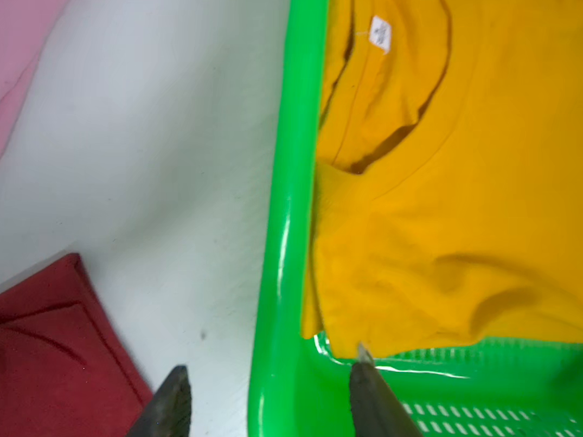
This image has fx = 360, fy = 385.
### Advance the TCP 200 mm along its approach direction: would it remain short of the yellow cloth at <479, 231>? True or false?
False.

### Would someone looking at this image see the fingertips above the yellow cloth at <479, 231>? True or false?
False.

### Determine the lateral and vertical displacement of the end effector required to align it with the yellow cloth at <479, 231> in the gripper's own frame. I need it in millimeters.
Right 123 mm and down 41 mm.

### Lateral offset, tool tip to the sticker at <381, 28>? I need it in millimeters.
Right 56 mm.

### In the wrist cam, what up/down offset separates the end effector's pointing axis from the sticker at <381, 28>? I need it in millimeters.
Up 66 mm.

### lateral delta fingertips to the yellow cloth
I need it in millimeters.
Right 123 mm.

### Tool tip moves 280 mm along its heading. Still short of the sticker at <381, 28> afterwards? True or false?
False.

